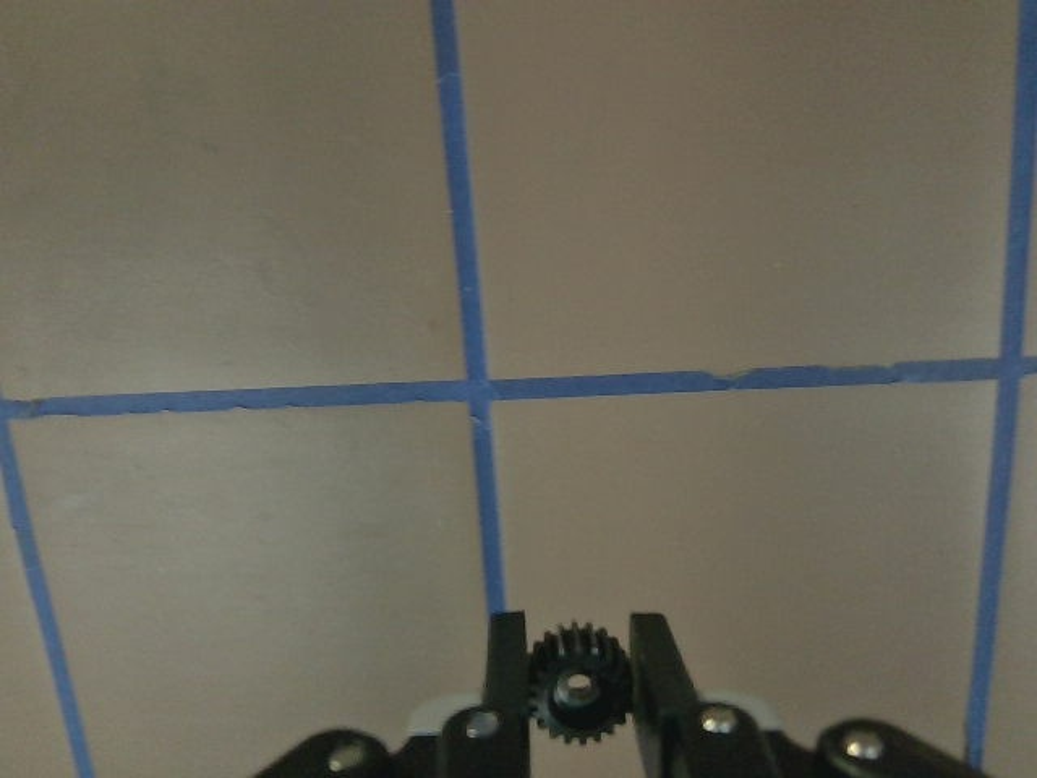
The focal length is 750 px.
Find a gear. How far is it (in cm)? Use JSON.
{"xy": [577, 665], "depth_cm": 15.0}
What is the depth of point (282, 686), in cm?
39.9
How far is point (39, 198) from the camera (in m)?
0.340
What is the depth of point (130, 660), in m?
0.400
